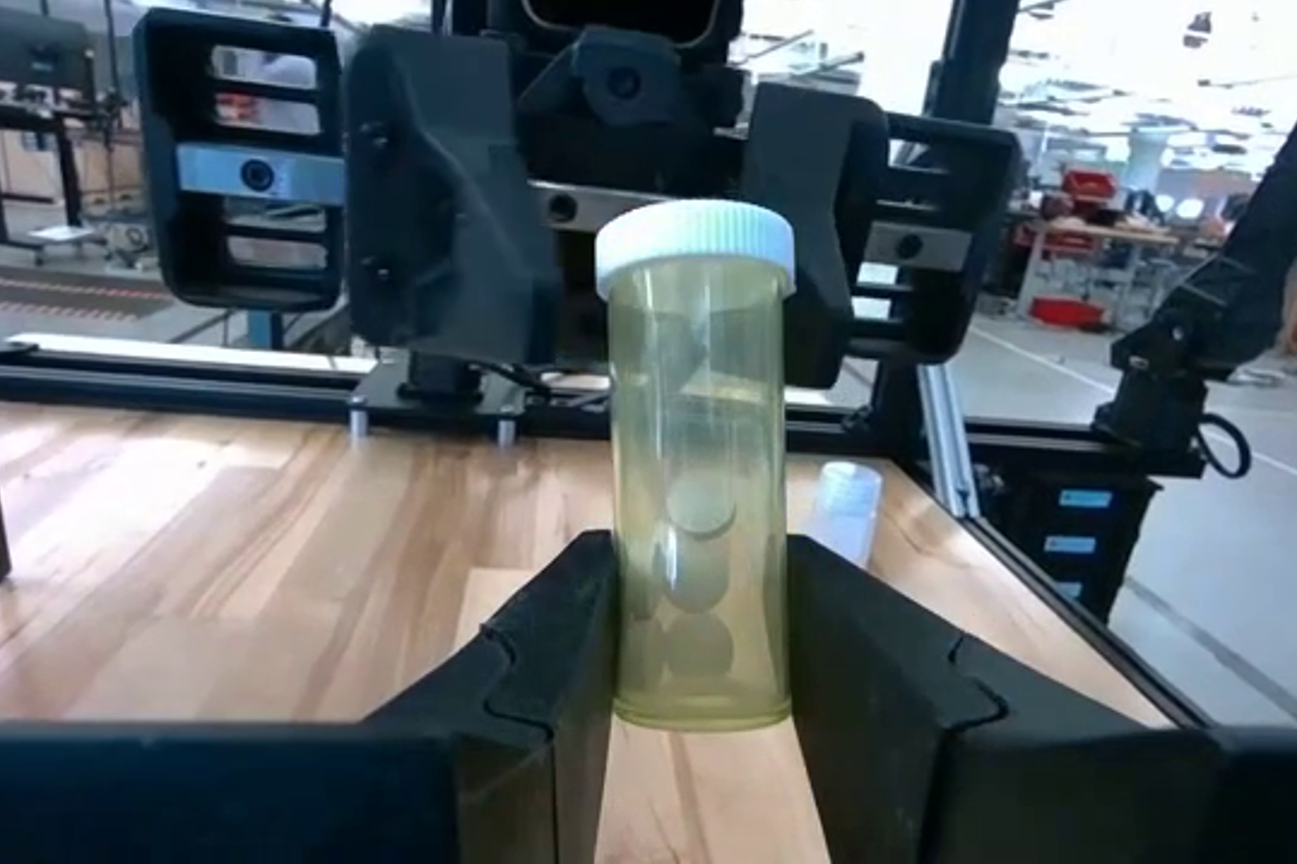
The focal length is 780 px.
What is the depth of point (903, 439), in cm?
61.7
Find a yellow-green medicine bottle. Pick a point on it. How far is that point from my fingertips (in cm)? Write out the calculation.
Where the fingertips would meet: pixel (710, 573), depth: about 11.0 cm
Yellow-green medicine bottle: pixel (694, 253), depth: about 9.4 cm
Ahead = object depth - fingertip depth = 9.4 - 11.0 = -1.6 cm
Right of the fingertips: about -0.3 cm
Down from the fingertips: about -4.1 cm
Total distance = sqrt(ahead^2 + right^2 + down^2) = sqrt((-1.6)^2 + (-0.3)^2 + (-4.1)^2) = 4.4 cm
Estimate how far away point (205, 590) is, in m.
0.356
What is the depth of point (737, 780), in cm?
28.0
